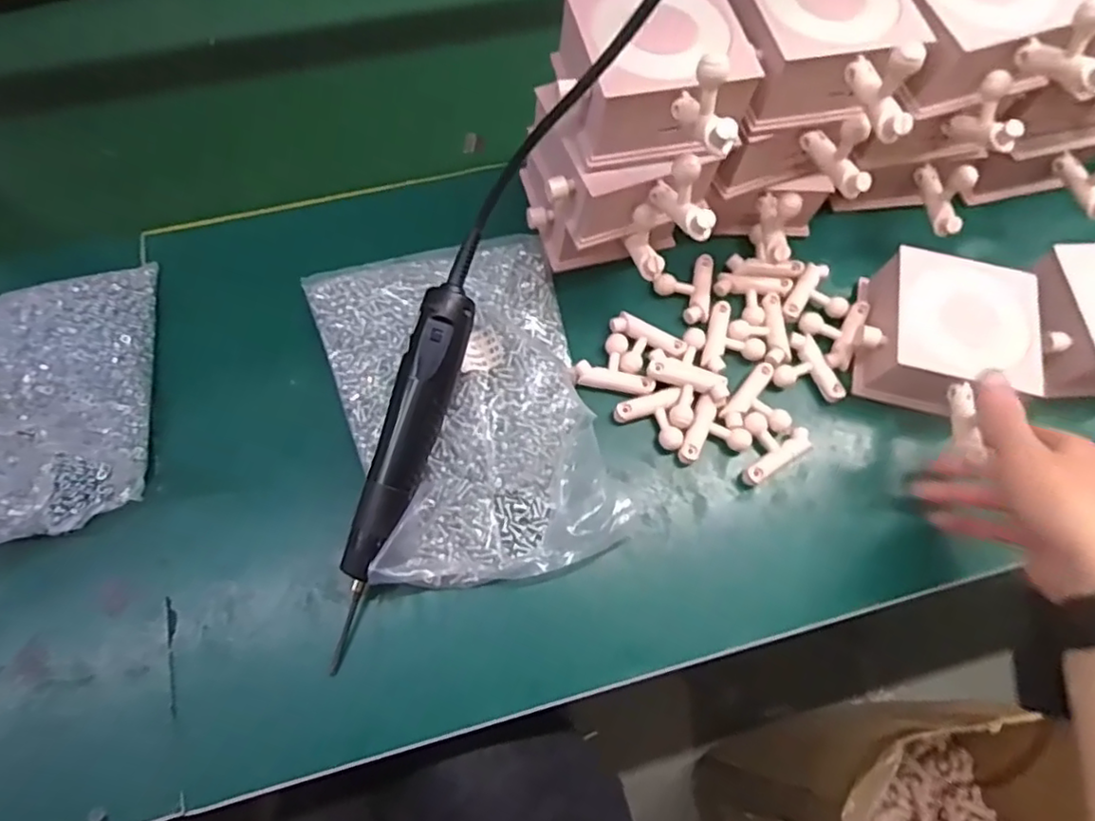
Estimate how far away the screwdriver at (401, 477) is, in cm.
41.9
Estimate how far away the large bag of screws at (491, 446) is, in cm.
46.5
